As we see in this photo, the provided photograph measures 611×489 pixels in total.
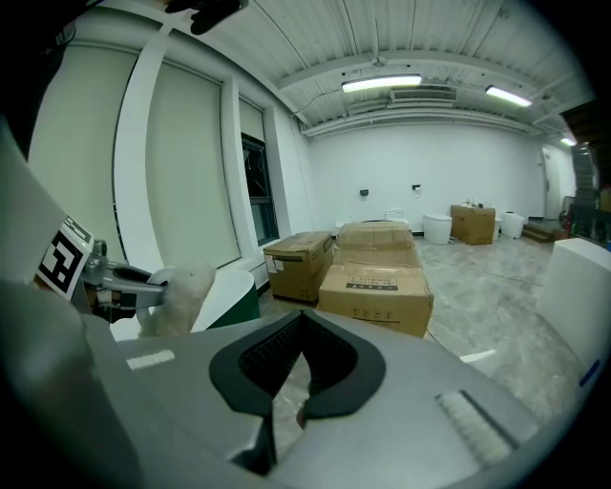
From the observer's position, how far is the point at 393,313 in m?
0.55

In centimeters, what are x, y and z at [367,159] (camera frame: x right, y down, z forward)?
(129.4, -164.7, 254.2)

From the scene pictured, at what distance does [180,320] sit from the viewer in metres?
0.13

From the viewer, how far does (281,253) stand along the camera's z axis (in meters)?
1.18

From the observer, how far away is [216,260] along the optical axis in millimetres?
1199

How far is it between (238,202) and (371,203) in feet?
8.28

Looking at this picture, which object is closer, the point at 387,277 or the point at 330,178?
the point at 387,277

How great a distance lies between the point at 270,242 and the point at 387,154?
276.2 centimetres

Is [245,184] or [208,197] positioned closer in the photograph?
[208,197]

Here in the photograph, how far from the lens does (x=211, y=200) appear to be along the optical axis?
1167 millimetres

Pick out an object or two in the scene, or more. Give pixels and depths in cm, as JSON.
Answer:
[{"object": "duster", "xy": [180, 292], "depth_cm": 13.9}, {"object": "tub", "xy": [228, 286], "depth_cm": 77.8}]

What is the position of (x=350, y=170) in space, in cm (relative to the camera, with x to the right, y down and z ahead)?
(99.1, -147.0, 272.1)

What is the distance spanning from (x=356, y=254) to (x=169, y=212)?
4.548 ft

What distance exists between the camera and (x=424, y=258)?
1.67 m

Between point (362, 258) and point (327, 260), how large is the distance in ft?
1.88

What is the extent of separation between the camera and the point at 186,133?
862 millimetres

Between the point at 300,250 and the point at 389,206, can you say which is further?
the point at 389,206

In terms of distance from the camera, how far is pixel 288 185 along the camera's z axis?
6.785ft
